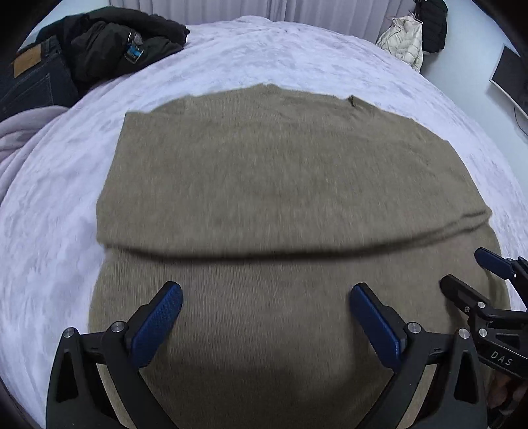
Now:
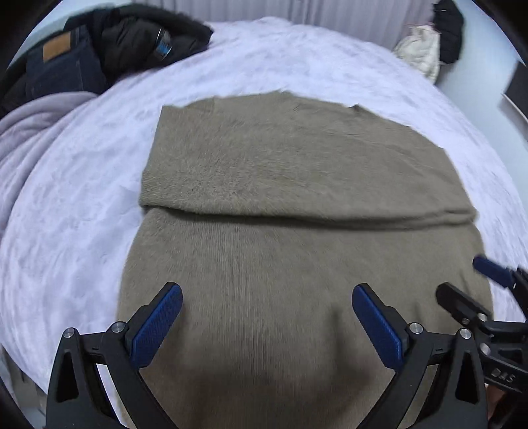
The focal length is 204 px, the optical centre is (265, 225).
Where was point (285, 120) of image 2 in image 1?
[272, 118]
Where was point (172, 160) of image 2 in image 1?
[133, 180]
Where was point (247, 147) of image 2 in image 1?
[226, 155]
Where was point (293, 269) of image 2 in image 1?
[299, 322]
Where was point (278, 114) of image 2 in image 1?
[263, 111]
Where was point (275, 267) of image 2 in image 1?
[274, 322]
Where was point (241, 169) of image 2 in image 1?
[219, 187]
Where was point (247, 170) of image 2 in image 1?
[227, 187]
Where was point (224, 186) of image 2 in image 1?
[197, 214]
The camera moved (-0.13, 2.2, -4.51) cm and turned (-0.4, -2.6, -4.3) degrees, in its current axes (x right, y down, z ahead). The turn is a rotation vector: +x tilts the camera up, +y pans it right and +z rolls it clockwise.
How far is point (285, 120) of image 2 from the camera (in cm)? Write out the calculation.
Same point in image 1: (272, 118)
Lens distortion: too large to triangulate
Depth ≈ 24.0 cm
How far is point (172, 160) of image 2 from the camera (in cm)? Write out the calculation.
Same point in image 1: (133, 180)
Lens distortion: too large to triangulate
Depth ≈ 18.5 cm
